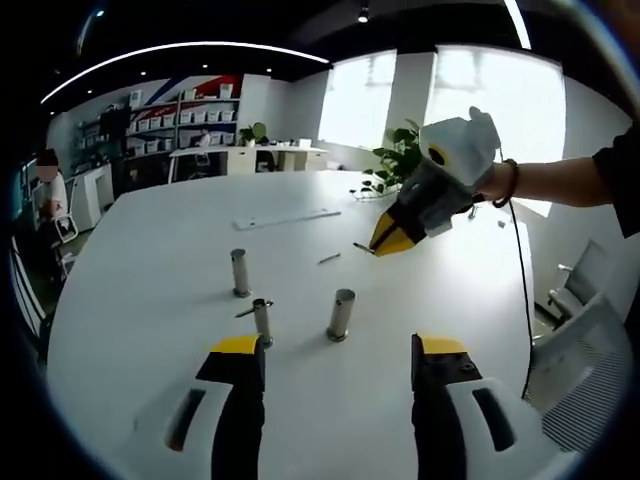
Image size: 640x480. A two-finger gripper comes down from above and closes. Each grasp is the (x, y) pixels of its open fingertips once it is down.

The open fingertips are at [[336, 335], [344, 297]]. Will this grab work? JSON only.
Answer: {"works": true}

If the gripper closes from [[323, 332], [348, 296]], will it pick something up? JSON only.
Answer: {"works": true}

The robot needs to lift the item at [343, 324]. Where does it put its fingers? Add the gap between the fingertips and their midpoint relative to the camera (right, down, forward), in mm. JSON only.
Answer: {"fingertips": [[312, 308], [368, 316]], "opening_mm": 62, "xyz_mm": [8, 76, 221]}

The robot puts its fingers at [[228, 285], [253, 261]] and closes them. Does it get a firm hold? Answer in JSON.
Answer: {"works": true}

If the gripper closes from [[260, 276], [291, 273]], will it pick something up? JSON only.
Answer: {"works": false, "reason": "misses"}

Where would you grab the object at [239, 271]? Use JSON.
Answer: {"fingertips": [[225, 274], [255, 271]]}

